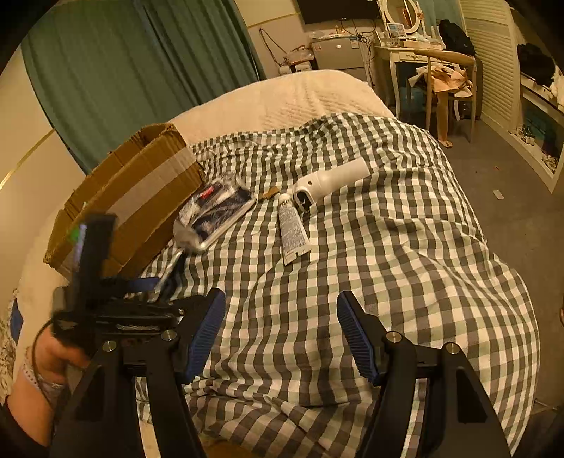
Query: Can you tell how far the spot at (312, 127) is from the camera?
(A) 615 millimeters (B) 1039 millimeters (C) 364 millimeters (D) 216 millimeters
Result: C
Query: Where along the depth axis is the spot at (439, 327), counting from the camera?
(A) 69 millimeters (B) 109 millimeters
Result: B
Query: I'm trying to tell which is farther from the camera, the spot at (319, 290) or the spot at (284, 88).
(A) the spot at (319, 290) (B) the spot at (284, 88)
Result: B
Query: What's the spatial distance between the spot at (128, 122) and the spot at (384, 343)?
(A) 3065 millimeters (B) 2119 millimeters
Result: B
